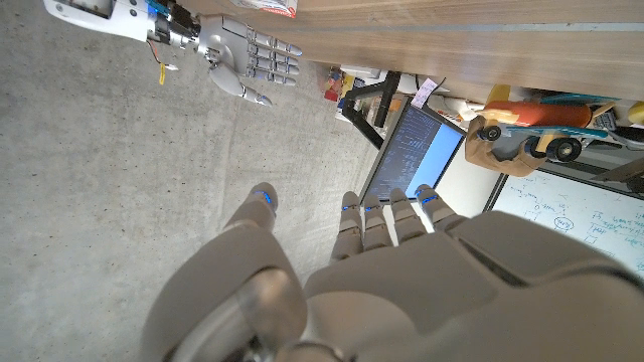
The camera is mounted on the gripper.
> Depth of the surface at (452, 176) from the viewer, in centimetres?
195.5
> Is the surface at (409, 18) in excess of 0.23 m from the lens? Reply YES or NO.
YES
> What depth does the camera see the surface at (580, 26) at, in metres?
0.269
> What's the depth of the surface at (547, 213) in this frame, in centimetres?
152.8
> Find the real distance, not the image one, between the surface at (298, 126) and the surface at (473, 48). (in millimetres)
916
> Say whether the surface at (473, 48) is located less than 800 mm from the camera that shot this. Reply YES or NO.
YES
